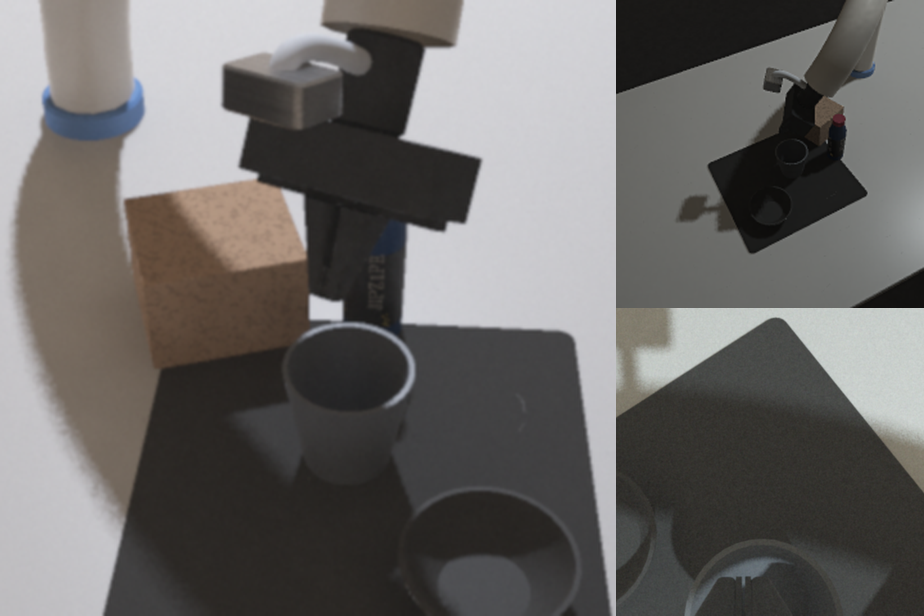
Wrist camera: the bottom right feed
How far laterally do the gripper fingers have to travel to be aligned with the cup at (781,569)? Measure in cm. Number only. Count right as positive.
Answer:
2.6
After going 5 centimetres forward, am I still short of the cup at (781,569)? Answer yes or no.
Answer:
Yes
